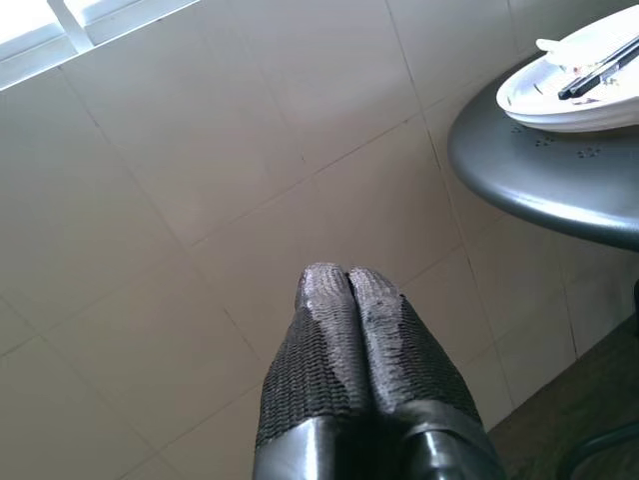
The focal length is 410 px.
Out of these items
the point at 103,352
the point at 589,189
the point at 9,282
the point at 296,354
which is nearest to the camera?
the point at 296,354

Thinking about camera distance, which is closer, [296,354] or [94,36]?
[296,354]

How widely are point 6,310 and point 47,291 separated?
4.4cm

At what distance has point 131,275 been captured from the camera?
0.488 meters

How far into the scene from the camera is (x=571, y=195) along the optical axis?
28.1 centimetres

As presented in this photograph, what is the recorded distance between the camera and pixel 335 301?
2.75 inches

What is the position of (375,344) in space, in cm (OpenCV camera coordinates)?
(0.8, 1.7, 6.4)

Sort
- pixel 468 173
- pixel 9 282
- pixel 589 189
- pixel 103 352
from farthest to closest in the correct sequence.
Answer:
1. pixel 103 352
2. pixel 9 282
3. pixel 468 173
4. pixel 589 189

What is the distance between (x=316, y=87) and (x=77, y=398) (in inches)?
19.40

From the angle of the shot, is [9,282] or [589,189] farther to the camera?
[9,282]

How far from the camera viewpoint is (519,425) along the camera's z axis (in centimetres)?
86.7

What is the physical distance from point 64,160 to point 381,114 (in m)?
0.389

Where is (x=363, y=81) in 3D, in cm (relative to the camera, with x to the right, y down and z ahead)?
(5.5, -20.8, 53.6)

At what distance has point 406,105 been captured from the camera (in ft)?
1.875

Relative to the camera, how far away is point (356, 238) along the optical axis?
600mm

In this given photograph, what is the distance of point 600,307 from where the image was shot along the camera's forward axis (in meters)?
0.914

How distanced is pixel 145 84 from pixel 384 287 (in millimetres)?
450

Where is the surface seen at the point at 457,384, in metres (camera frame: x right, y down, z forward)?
(0.021, 0.023, 0.063)

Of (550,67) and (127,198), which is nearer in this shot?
(550,67)

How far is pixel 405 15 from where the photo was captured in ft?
1.751

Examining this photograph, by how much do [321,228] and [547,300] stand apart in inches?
21.85

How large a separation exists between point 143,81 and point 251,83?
0.118 meters

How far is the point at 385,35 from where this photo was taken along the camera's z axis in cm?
53.1
